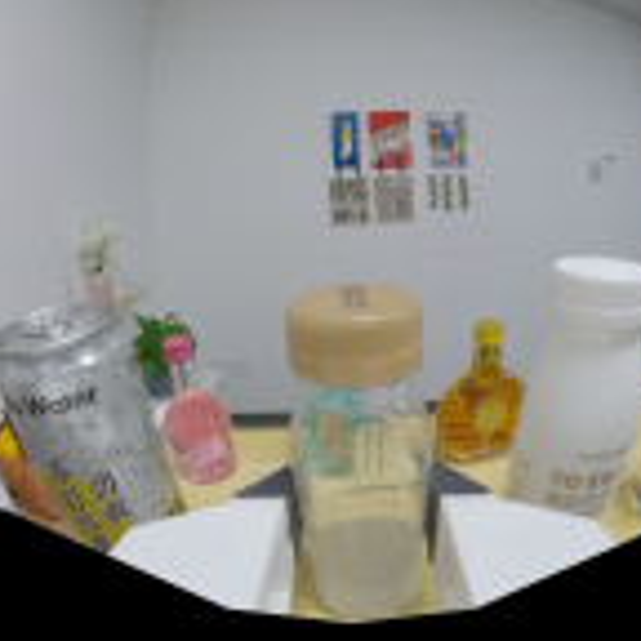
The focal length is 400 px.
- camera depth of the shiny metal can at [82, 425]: 9.5 cm.
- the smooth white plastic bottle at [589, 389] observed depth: 10.3 cm.
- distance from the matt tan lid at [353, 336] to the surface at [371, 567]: 8.0 cm.
